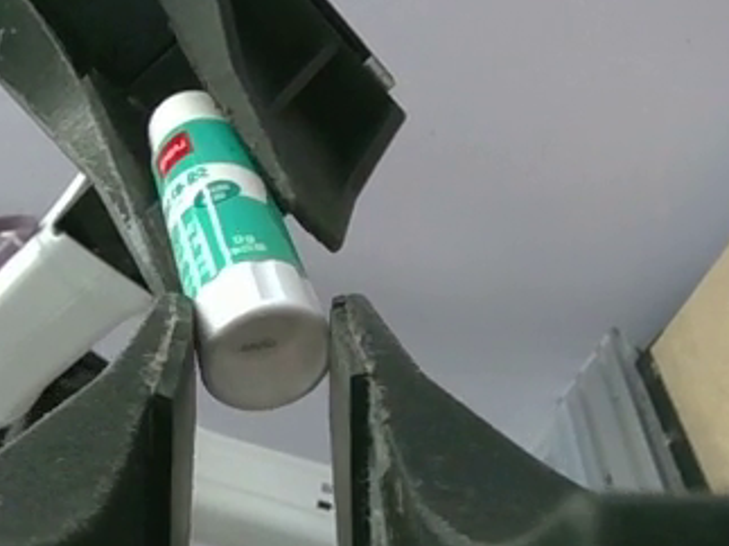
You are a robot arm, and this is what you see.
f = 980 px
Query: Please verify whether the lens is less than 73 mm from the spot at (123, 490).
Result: No
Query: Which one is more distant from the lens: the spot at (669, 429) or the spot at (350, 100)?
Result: The spot at (669, 429)
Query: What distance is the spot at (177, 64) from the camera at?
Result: Around 234 mm
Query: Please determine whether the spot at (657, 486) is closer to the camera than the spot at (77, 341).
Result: No
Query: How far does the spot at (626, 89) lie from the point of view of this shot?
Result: Around 733 mm
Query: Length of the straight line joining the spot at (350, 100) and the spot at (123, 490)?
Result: Around 155 mm
